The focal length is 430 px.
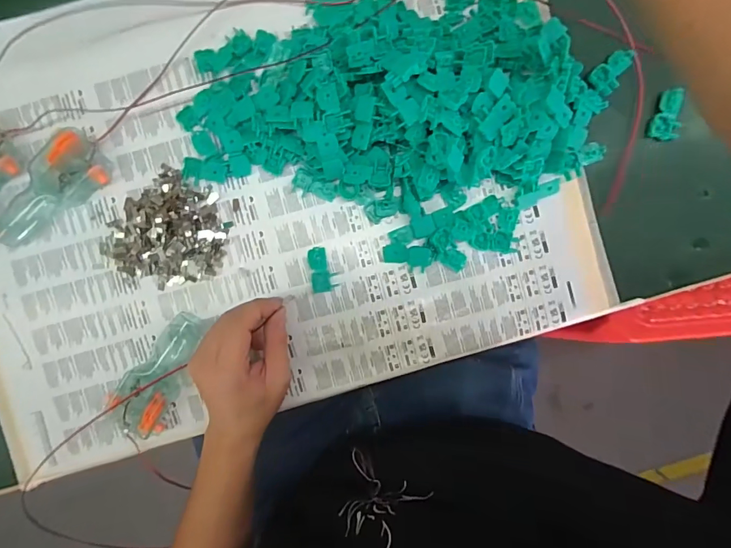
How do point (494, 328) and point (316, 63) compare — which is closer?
point (316, 63)

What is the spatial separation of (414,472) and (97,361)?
0.360 m

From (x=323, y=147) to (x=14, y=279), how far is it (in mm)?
327

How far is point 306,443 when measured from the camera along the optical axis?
0.493 metres

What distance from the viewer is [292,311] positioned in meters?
0.418

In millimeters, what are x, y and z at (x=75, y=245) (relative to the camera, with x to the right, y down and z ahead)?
(-282, -27, 395)

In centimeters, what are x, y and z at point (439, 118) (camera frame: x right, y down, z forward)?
(6.0, -13.0, 36.8)

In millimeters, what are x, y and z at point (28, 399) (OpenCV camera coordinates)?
(-333, 125, 397)

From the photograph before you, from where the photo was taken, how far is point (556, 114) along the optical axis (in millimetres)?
401

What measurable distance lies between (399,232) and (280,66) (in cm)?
19.0

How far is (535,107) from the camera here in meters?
0.396

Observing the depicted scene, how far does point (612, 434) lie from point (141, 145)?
1.233 meters

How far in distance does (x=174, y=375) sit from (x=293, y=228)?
0.185 metres

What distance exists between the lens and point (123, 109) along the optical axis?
0.399m

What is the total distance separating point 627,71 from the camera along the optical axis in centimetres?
42.3

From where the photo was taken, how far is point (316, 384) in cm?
42.4

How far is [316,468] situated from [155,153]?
0.378m

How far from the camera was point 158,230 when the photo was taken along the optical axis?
38.8 cm

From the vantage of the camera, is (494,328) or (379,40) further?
(494,328)

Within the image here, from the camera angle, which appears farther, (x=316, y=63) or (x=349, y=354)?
(x=349, y=354)

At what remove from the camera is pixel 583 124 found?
0.420 meters
